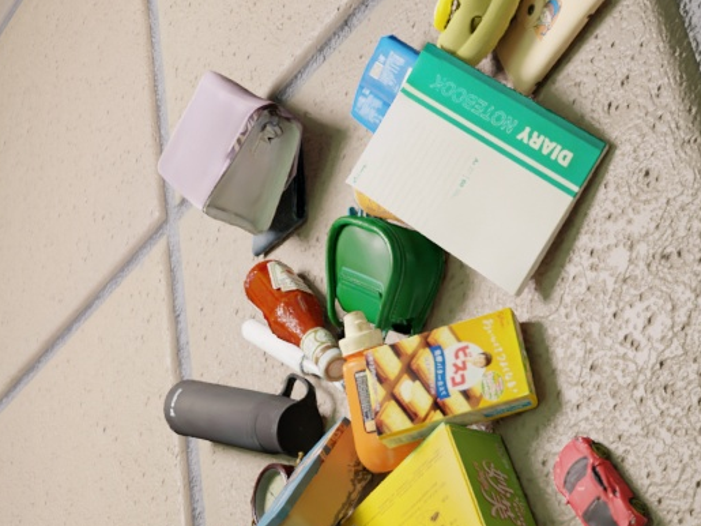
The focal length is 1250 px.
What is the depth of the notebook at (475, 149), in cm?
110.3
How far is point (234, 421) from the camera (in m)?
1.35
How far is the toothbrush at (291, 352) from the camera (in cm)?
134.7
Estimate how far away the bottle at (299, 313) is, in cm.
131.9
